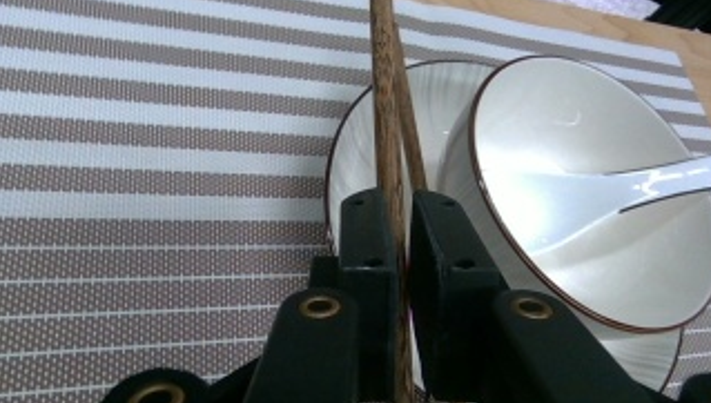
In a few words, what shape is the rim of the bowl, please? Round
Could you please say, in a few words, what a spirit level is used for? Checking if a surface is level
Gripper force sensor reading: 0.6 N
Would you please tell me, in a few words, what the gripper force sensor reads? 0.6 N
Range to the striped placemat at (x=123, y=172)? Answer in m. Leave out the unit. 0.199
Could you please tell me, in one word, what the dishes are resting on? Placemat
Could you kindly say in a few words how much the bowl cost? Can't tell from the photo
Depth reading at the brown wooden chopstick at (x=384, y=83)? Answer in m. Leave out the unit. 0.121
